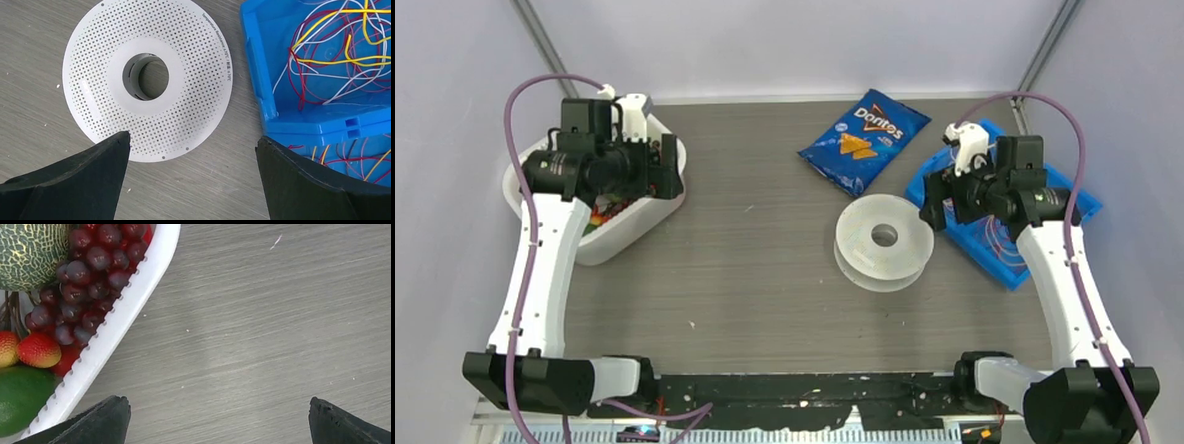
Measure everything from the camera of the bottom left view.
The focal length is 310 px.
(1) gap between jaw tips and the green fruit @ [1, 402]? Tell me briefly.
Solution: Distance from the fingertips to the green fruit @ [1, 402]: 24.3 cm.
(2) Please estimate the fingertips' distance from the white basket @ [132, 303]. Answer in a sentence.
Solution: Distance from the claw tips to the white basket @ [132, 303] is estimated at 13.1 cm.
